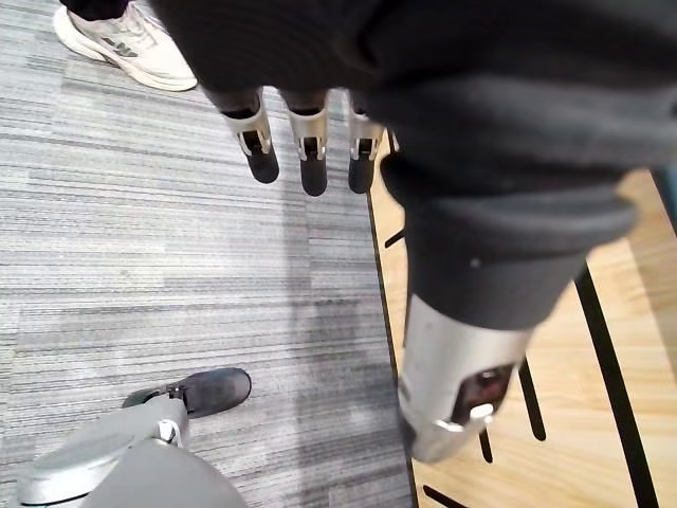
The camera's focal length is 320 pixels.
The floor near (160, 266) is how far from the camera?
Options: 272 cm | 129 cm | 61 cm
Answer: 61 cm
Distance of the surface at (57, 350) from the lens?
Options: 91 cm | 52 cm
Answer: 52 cm
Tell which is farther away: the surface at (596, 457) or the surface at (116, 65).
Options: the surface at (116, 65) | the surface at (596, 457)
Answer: the surface at (116, 65)
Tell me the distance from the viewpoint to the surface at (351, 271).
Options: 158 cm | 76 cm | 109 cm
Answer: 76 cm
